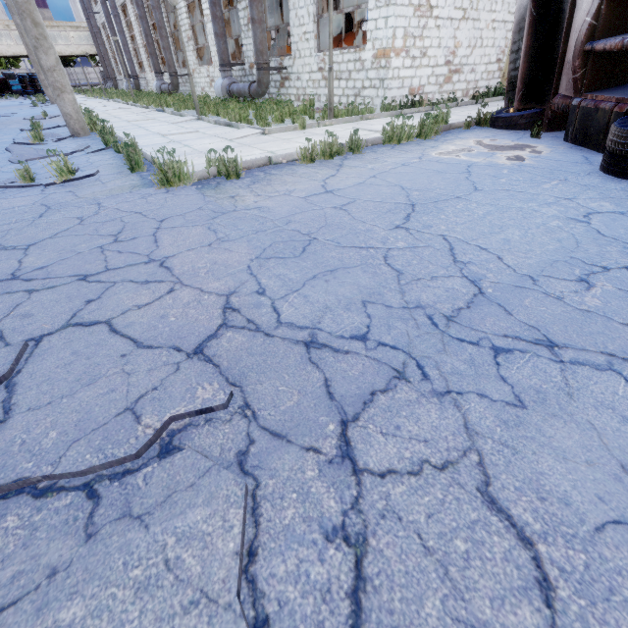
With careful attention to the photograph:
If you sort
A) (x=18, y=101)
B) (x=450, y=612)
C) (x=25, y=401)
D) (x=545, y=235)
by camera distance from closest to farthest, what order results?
(x=450, y=612) < (x=25, y=401) < (x=545, y=235) < (x=18, y=101)

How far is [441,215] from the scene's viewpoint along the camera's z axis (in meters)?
3.26

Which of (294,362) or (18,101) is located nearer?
(294,362)

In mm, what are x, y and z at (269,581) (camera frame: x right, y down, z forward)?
(-137, 821, 964)

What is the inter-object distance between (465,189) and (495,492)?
3.72 metres

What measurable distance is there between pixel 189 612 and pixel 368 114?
11.3 m

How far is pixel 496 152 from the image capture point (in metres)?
5.44

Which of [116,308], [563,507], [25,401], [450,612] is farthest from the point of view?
[116,308]

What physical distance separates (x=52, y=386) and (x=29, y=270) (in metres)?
1.67

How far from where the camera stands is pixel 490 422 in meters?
1.36

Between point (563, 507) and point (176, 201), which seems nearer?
point (563, 507)

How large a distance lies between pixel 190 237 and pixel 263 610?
2.87m

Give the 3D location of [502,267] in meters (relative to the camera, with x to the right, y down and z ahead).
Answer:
(1.43, -0.35, 2.38)

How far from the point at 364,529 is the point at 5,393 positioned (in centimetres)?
185

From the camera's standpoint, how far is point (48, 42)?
7.98m

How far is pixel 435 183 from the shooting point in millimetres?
4168

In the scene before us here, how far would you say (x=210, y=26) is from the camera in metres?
17.6

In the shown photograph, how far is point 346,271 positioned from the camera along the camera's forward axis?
7.97ft

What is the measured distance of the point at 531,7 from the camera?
622cm

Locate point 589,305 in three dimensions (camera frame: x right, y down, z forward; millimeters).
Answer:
(1731, -52, 1975)

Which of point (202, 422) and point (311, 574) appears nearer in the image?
point (311, 574)

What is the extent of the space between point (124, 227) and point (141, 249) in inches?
28.5

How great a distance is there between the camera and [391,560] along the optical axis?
0.99 meters
